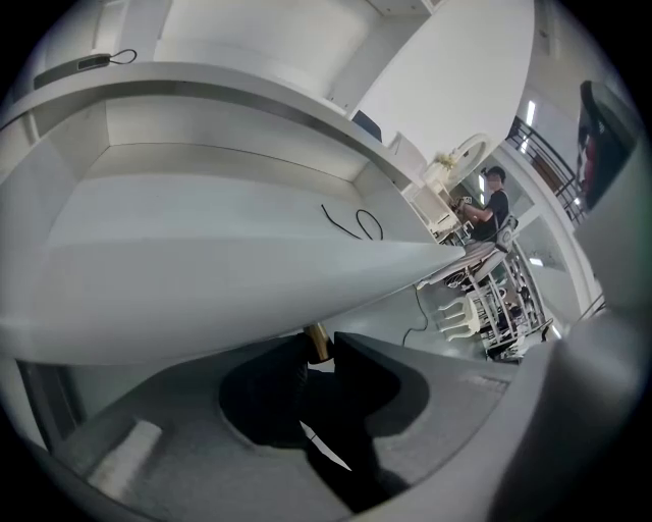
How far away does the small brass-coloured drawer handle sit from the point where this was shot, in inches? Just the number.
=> 3.8
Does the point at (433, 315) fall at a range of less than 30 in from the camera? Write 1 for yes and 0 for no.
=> 0
